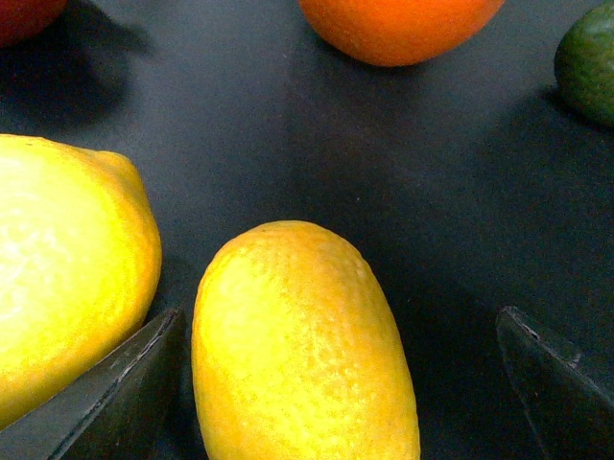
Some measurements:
If I jog the gripper right, will it be heading toward the bigger yellow fruit seen at (x=57, y=278)?
a: Yes b: No
b
Horizontally in the image, is the bigger yellow fruit seen at (x=57, y=278) on the left or the right of the lemon?
a: right b: left
b
If the gripper has to avoid the bigger yellow fruit seen at (x=57, y=278), which way should it move vertically in the image, up or down?
a: up b: down
b
